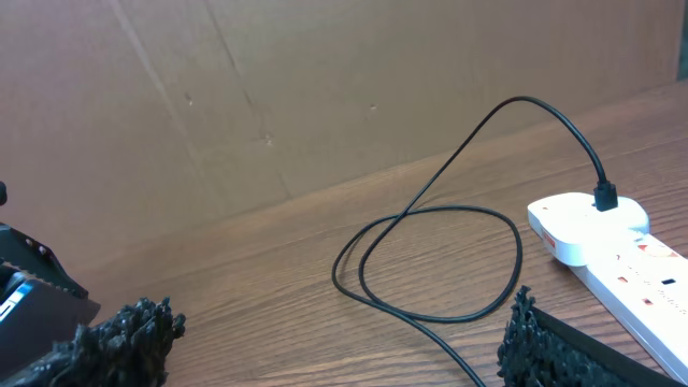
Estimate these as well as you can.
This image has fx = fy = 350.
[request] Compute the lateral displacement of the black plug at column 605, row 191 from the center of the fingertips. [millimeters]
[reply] 204 millimetres right
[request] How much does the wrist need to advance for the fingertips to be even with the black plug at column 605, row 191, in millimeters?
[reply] 174 millimetres
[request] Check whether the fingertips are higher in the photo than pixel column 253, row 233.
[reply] no
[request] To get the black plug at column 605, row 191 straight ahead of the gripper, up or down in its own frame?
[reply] down
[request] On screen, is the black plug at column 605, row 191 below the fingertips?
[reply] no
